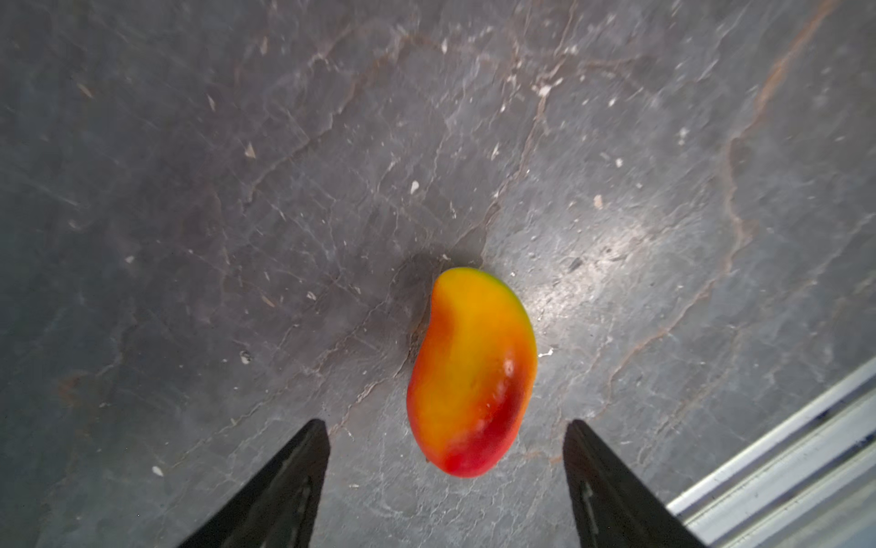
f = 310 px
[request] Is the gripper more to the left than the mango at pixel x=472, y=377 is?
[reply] Yes
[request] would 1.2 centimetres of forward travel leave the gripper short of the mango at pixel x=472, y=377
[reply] Yes
